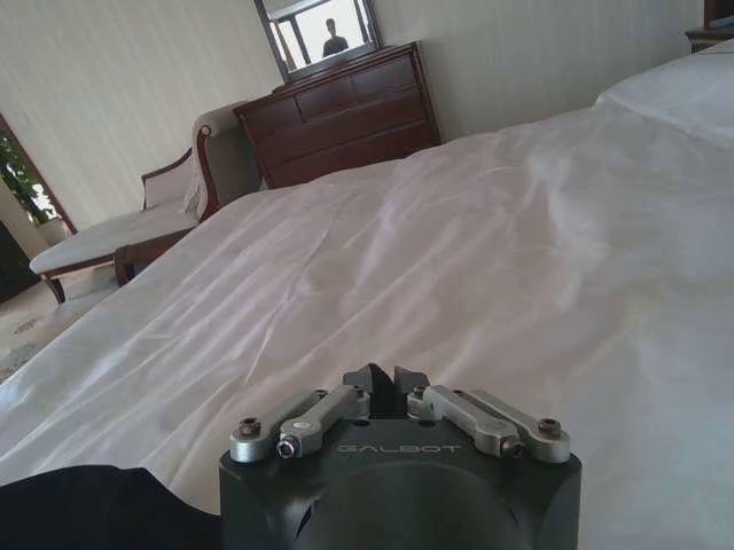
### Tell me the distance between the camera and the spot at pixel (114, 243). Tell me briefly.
298 cm, roughly.

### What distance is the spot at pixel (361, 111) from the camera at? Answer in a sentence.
I'd estimate 262 cm.

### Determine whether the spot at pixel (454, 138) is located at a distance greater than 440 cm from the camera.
No.

